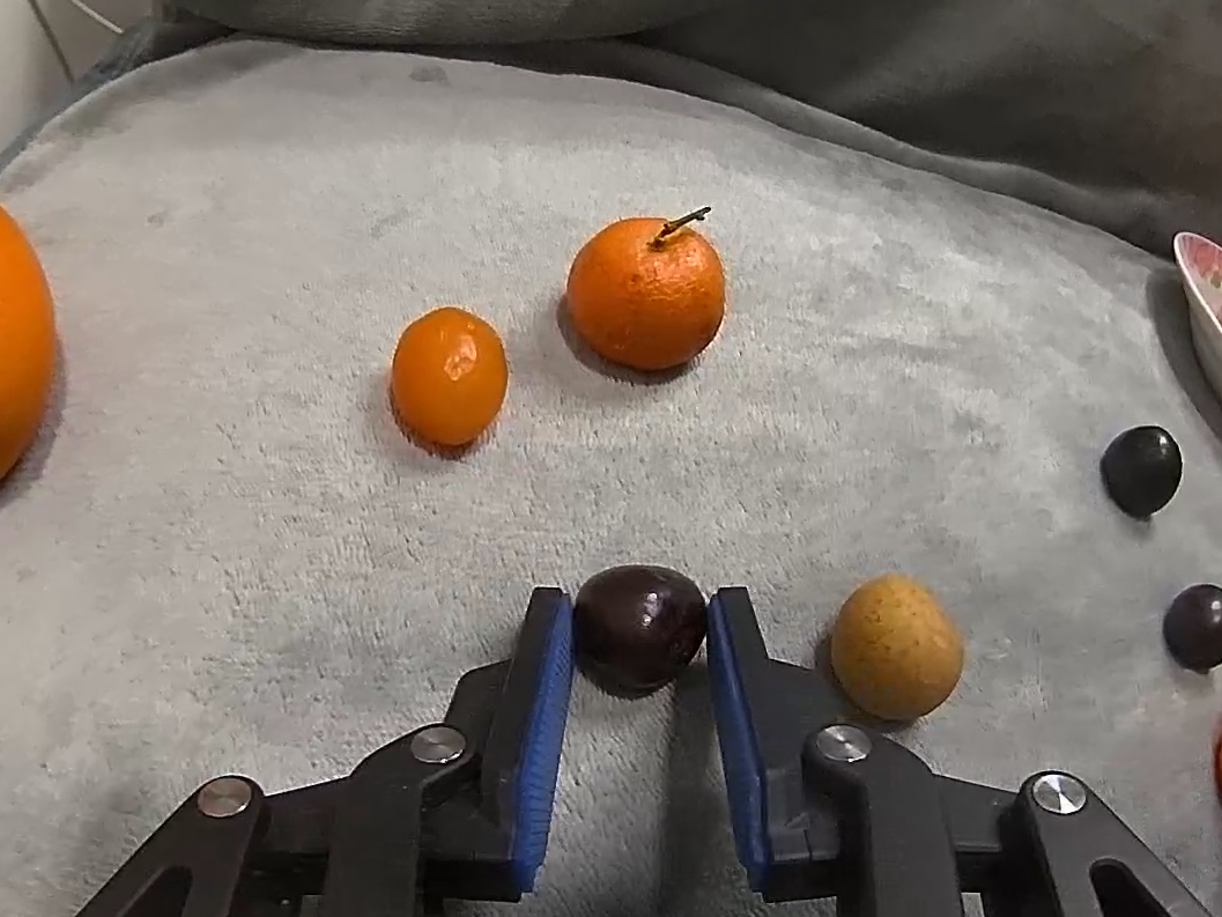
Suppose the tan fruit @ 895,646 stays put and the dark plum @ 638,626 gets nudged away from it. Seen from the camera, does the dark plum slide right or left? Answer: left
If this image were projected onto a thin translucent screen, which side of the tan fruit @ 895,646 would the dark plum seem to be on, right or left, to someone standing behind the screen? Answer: right
